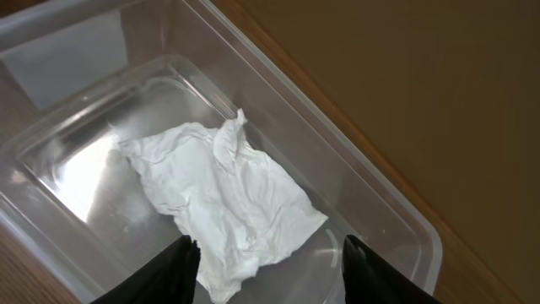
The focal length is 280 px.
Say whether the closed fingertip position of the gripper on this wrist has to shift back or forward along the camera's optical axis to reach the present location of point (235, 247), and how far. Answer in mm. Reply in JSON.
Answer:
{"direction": "forward", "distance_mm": 152}

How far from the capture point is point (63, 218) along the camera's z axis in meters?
0.221

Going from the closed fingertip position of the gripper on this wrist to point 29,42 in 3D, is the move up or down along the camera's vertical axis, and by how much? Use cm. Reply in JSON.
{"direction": "up", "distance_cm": 10.2}

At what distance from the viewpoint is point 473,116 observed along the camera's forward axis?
26.9 cm

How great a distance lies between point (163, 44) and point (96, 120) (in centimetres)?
9.4

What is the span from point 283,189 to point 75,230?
186 millimetres

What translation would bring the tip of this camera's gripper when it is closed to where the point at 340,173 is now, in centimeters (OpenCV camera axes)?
(6.5, -1.5, 15.4)

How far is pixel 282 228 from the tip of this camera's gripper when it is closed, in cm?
18.1

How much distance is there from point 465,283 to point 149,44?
467 millimetres

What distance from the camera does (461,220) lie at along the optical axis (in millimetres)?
357

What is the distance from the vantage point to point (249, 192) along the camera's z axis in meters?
0.273

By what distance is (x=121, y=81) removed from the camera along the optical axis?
0.256 m

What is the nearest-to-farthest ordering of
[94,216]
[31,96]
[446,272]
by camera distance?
[31,96]
[94,216]
[446,272]

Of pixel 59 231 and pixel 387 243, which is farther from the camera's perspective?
pixel 387 243

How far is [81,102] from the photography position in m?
0.237

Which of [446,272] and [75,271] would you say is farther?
[446,272]

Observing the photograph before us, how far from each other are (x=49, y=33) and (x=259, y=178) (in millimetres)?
199

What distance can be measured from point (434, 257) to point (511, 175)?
151 millimetres

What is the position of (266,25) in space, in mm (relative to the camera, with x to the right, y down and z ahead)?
(-6, -170, 366)

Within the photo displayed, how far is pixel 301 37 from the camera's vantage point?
33.7 cm

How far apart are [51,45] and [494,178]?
41.7 cm

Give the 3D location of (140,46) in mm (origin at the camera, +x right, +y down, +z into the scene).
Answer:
(-115, -94, 240)

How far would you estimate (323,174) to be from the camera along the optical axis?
268 millimetres

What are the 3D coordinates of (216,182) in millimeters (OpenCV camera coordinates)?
(-52, 29, 262)

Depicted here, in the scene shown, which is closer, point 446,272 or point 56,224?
point 56,224

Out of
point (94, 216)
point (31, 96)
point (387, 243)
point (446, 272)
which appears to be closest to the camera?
point (31, 96)

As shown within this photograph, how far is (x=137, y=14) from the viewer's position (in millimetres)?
213
